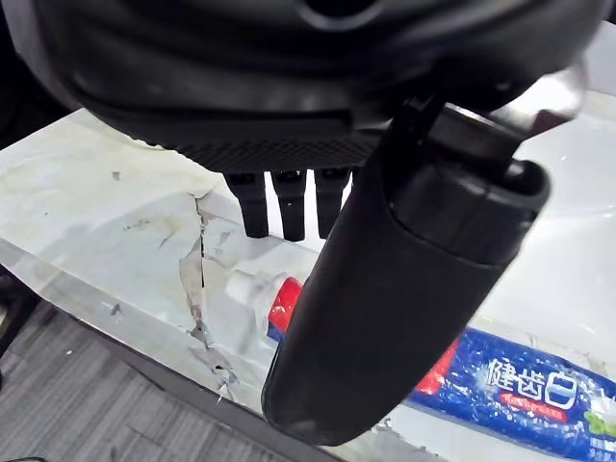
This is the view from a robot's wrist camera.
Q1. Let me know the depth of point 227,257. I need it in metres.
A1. Relative to the camera, point 227,257 sits at a depth of 0.196 metres.

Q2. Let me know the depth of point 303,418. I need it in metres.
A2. Relative to the camera, point 303,418 sits at a depth of 0.081 metres.

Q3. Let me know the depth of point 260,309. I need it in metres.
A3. Relative to the camera, point 260,309 sits at a depth of 0.157 metres.

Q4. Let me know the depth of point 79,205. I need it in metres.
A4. Relative to the camera, point 79,205 sits at a depth of 0.220 metres.

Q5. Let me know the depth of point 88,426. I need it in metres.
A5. Relative to the camera, point 88,426 sits at a depth of 0.776 metres.

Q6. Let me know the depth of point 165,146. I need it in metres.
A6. Relative to the camera, point 165,146 sits at a depth of 0.067 metres.

